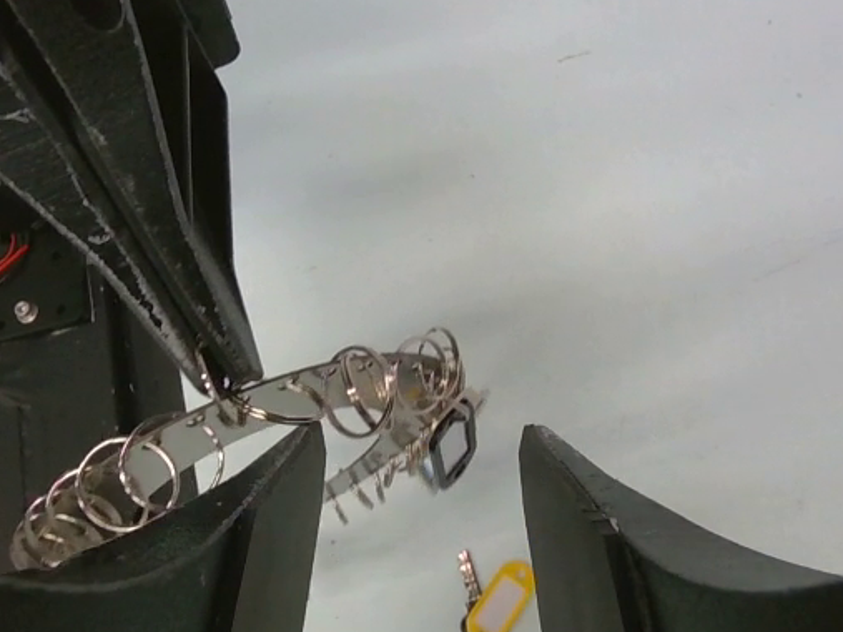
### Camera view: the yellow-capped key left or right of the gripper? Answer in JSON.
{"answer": "right"}

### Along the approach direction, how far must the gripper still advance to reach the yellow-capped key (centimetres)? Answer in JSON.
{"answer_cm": 3.7}

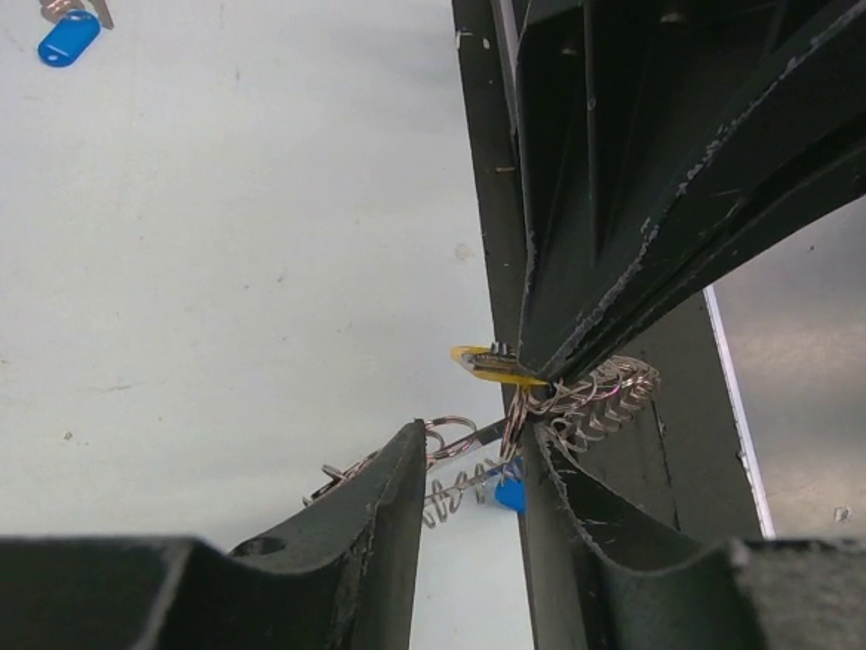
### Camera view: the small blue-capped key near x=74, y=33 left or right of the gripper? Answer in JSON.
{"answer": "left"}

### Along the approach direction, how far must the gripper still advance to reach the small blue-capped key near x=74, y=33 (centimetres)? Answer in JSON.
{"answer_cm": 34.3}

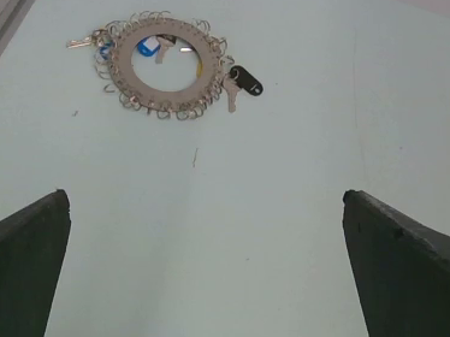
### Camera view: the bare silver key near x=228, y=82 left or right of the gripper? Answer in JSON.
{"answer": "right"}

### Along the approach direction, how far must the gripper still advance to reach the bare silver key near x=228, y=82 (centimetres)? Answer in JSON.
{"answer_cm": 34.9}

